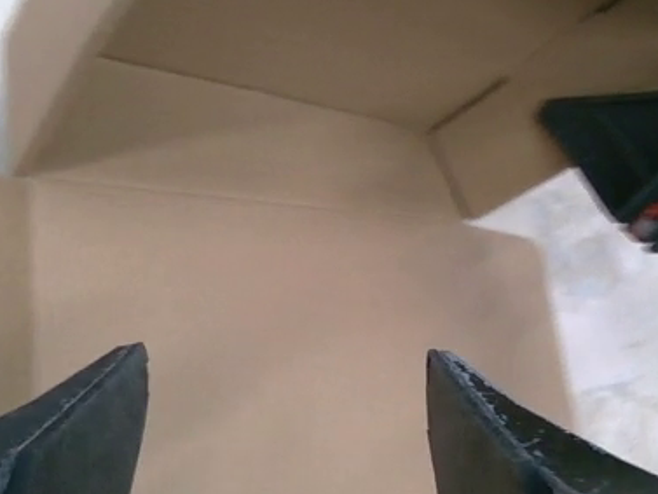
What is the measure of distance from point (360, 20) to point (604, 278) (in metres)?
0.27

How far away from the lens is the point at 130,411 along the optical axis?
13.3cm

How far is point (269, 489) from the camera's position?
303 millimetres

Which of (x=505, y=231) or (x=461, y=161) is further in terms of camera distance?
(x=505, y=231)

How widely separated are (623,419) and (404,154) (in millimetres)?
224

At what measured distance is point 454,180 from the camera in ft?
1.34

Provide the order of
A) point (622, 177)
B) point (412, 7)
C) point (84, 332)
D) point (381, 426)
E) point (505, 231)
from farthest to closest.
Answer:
point (505, 231)
point (381, 426)
point (622, 177)
point (412, 7)
point (84, 332)

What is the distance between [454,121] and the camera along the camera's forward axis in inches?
15.56

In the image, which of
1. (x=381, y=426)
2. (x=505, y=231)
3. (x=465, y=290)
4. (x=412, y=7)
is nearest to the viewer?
(x=412, y=7)

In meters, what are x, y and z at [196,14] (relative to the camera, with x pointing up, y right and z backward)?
(0.096, -0.055, -0.280)

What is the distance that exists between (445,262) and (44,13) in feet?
0.82

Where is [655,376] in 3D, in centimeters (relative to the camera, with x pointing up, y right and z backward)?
(-8.9, 22.5, -46.7)

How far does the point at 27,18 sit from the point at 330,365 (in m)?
0.20

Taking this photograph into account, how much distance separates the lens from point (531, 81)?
0.35 meters

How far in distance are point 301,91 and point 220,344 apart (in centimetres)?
13.5

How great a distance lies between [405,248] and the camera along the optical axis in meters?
0.38

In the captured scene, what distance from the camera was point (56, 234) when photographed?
10.97 inches

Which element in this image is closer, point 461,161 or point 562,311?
point 461,161

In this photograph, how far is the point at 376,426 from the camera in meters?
0.34

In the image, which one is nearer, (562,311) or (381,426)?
(381,426)

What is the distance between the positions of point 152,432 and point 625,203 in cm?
23.2

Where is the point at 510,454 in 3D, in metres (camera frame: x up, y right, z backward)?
(-0.027, 0.023, -0.087)

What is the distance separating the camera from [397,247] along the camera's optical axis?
377 mm
